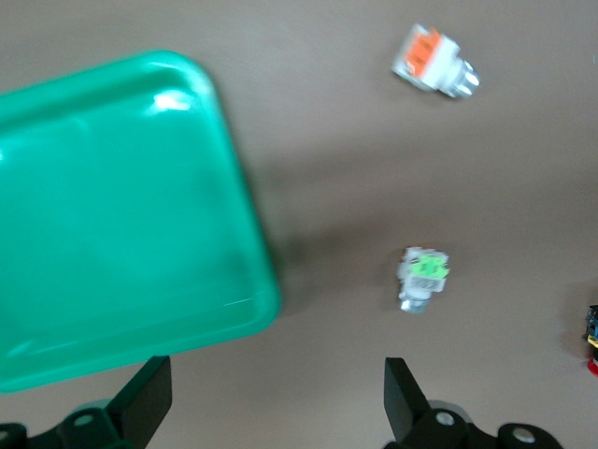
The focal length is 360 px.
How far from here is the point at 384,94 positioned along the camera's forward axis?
1.043ft

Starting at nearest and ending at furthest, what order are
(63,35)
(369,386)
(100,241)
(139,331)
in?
(63,35)
(100,241)
(139,331)
(369,386)

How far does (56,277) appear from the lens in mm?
363

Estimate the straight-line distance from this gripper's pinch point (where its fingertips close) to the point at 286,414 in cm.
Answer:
30.0

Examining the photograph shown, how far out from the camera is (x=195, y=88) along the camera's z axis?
28.6cm

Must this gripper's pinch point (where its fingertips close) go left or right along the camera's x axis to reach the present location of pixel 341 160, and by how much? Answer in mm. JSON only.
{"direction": "right", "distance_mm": 47}

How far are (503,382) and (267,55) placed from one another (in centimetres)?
42.9

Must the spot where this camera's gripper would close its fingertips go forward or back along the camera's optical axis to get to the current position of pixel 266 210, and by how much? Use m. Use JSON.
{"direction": "forward", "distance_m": 0.183}

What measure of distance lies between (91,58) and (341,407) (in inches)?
17.04

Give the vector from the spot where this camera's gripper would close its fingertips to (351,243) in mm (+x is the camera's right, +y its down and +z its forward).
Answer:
(60, -47, 195)

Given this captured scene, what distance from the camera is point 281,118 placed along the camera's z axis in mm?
322

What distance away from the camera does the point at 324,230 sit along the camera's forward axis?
35.4 centimetres

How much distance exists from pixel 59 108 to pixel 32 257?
0.504ft

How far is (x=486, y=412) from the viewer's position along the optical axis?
16.75 inches

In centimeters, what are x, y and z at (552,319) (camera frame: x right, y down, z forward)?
(27.2, 9.9, 39.0)

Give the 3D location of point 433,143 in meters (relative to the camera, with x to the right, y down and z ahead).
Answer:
(0.120, -0.078, 0.331)

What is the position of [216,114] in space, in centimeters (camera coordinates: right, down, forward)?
(-6.9, -9.2, 29.3)

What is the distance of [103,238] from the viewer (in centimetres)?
35.1

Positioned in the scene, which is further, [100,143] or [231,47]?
[100,143]

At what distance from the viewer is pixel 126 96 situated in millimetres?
310

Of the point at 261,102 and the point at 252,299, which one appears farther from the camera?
the point at 252,299

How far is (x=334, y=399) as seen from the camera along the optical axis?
1.363 ft

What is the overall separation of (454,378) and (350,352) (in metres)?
0.126

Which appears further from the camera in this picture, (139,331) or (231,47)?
(139,331)

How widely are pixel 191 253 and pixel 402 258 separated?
0.691ft

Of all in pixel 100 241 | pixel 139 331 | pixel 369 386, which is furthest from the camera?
pixel 369 386

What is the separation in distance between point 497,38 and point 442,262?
200 millimetres
